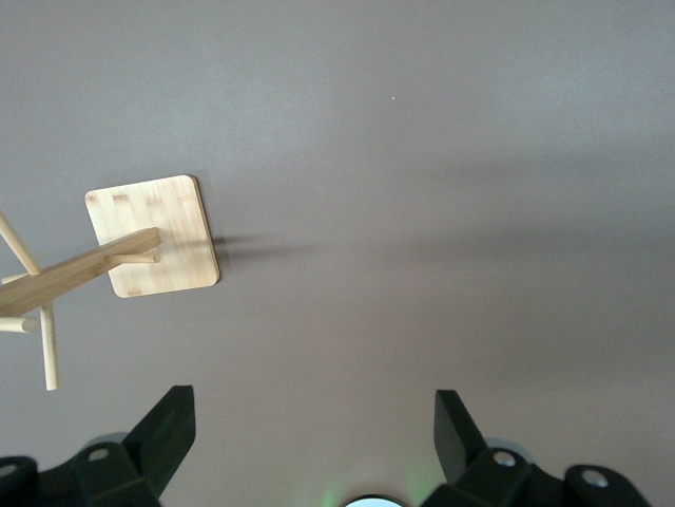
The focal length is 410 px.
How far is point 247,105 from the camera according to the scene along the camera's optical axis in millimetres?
534

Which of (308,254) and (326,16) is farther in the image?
(308,254)

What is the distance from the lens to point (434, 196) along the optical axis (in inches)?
21.80

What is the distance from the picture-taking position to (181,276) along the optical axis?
59.1 centimetres

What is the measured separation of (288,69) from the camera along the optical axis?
52.0 cm

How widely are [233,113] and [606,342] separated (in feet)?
2.043

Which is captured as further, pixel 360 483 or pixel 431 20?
pixel 360 483

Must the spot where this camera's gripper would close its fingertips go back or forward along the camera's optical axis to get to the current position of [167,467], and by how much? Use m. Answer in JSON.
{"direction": "back", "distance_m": 0.035}

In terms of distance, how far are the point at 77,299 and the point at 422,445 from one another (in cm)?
58.9

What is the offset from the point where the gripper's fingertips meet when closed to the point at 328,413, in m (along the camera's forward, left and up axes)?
(0.489, 0.009, -0.186)

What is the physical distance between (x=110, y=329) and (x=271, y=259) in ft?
0.937

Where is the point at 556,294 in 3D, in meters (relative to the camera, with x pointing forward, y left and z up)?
(0.581, -0.308, -0.052)

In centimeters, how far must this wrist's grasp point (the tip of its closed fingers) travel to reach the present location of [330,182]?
42.4

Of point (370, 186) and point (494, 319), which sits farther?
point (494, 319)

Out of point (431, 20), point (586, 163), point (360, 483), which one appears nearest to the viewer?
point (431, 20)

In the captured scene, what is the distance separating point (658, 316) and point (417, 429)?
15.42 inches

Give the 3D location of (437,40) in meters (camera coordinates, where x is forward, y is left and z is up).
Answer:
(0.502, -0.119, 0.269)

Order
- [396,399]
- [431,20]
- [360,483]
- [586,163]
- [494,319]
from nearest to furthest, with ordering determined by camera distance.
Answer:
[431,20] → [586,163] → [494,319] → [396,399] → [360,483]

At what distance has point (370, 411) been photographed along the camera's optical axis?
64.9cm

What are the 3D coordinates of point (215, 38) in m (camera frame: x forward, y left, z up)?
(0.514, 0.159, 0.278)

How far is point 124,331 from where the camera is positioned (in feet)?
2.076

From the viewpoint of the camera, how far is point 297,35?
0.508 meters

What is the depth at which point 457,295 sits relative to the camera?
589 millimetres

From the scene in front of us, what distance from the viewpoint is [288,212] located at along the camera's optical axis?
1.869 ft

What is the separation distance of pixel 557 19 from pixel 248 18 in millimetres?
378

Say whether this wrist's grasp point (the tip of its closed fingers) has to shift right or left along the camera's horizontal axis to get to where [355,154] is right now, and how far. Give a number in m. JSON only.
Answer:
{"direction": "right", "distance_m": 0.030}

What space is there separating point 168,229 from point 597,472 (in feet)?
1.883
